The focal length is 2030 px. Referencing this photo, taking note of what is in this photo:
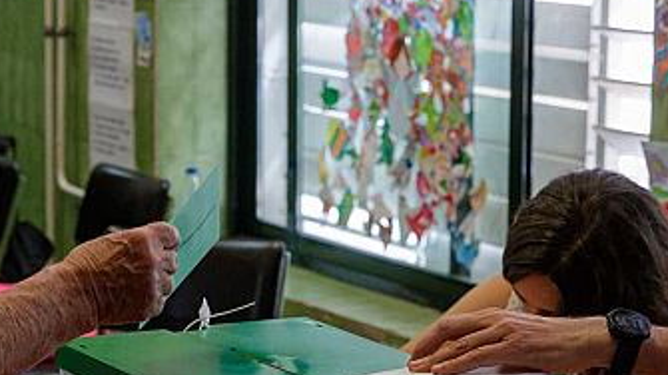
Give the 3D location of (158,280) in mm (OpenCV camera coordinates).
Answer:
(-190, 100, 2196)

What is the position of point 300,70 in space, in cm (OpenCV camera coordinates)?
(-9, -32, 551)

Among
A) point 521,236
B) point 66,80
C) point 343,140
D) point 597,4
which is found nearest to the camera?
point 521,236

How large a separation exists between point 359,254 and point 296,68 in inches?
23.3

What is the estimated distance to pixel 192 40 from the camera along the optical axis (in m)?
5.67

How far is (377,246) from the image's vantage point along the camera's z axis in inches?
206

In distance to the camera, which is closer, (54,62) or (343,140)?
(343,140)

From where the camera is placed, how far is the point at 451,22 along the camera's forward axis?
4.71 metres

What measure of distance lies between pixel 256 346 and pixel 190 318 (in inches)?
81.5

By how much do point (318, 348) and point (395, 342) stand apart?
236cm

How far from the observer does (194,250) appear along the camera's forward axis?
2230mm

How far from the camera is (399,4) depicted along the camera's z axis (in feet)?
16.0

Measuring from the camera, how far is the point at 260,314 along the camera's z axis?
4.20 m

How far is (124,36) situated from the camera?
19.0ft

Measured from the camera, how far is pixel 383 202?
16.6 ft

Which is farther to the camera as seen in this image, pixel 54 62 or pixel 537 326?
pixel 54 62

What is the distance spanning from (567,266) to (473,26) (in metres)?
1.84

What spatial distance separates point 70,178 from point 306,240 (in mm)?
1054

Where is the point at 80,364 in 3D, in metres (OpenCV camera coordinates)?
(-0.29, 0.20, 2.32)

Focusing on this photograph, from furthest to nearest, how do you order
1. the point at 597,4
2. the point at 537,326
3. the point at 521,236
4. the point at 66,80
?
the point at 66,80 → the point at 597,4 → the point at 521,236 → the point at 537,326

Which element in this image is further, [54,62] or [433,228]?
[54,62]

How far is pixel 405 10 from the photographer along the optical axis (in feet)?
15.9

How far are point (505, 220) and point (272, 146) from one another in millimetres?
1211
